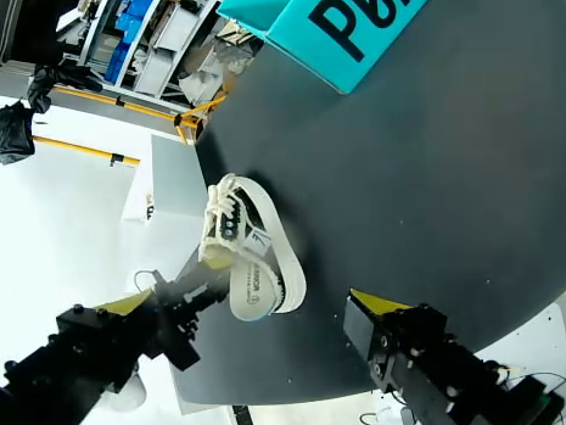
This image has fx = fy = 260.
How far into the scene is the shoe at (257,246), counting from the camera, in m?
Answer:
0.336
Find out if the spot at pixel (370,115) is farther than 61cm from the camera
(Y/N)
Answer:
N.
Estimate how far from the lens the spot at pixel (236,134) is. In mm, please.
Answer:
533
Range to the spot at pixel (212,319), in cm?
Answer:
49.5
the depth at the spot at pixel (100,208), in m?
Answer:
1.434
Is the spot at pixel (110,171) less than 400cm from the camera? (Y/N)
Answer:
Y.
